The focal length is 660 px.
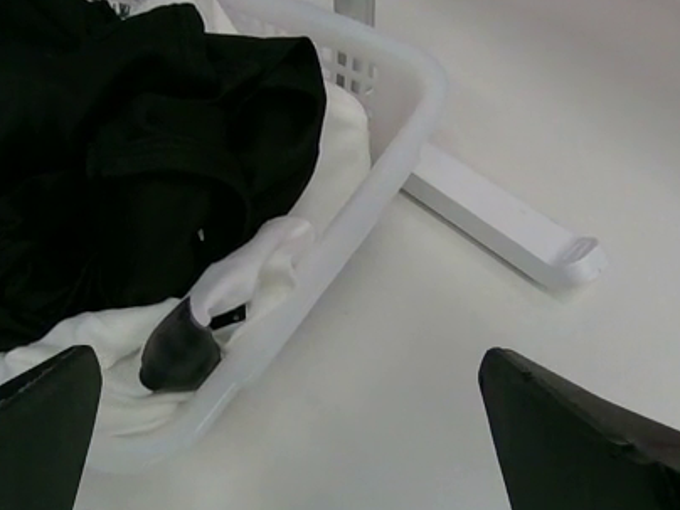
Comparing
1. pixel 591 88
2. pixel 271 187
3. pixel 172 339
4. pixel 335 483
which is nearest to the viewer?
pixel 172 339

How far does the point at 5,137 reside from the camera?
264 mm

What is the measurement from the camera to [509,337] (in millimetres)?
379

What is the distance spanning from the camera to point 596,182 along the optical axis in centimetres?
43.1

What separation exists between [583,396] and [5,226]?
9.78 inches

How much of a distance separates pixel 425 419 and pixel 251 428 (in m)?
0.096

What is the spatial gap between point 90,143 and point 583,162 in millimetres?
314

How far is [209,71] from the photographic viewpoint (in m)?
0.277

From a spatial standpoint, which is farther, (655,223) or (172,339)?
(655,223)

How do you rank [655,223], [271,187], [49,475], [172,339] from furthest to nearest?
[655,223], [271,187], [172,339], [49,475]

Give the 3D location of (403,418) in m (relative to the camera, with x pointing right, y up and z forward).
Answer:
(0.034, -0.089, 0.358)

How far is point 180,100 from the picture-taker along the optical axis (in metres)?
0.266

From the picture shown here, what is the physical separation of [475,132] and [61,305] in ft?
0.979

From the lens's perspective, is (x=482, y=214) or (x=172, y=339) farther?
(x=482, y=214)

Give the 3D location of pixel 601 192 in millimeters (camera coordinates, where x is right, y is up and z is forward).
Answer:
(165, 39, 426)

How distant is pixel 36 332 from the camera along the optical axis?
0.897 feet

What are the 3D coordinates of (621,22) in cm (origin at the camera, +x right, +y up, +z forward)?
(21.0, 17.3, 50.7)

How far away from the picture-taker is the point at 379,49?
0.362 meters

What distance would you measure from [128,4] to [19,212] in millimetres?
222

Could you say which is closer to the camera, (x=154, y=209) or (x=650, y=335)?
(x=154, y=209)

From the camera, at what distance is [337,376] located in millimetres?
373

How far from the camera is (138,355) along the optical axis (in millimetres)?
270

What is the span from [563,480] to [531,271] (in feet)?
0.960
